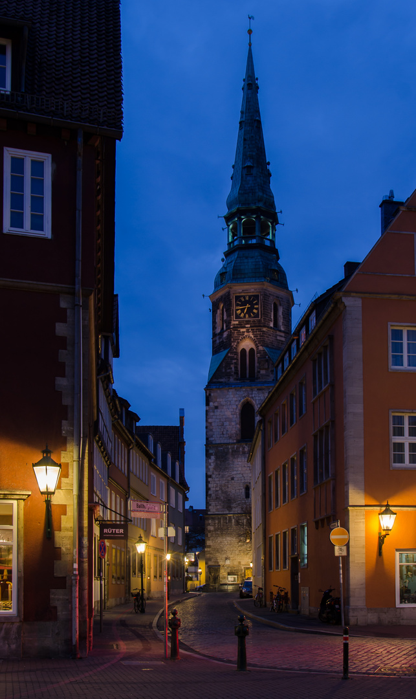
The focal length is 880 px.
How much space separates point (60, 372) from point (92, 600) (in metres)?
4.81

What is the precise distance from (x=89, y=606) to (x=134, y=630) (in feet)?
26.0

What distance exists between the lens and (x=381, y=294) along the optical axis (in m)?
25.0

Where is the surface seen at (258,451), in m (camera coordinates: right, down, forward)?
(2.93, 5.91, 51.22)

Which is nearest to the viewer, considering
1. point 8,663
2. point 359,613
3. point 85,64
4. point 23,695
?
point 23,695

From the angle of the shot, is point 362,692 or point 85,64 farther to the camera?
point 85,64

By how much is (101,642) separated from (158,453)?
146 feet

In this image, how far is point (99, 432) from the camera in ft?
92.6

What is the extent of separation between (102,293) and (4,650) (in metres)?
10.9

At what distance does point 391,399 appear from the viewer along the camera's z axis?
2455 centimetres

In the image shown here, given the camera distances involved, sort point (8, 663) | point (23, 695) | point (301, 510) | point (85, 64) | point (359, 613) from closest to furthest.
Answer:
1. point (23, 695)
2. point (8, 663)
3. point (85, 64)
4. point (359, 613)
5. point (301, 510)

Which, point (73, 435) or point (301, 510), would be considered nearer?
point (73, 435)

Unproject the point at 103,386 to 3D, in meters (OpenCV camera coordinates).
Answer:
(-3.75, 1.33, 31.61)

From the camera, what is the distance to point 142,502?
16.5m

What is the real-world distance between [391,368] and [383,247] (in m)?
3.59

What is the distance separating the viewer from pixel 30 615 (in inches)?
564

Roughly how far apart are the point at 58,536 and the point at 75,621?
1381 mm

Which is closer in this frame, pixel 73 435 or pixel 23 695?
pixel 23 695

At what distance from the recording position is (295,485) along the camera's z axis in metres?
33.6

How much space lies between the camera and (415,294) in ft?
82.9

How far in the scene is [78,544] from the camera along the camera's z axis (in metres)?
14.8

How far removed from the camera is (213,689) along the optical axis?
11938 millimetres

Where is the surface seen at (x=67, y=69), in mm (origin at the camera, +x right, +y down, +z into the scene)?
(-2579, -5140, 16219)
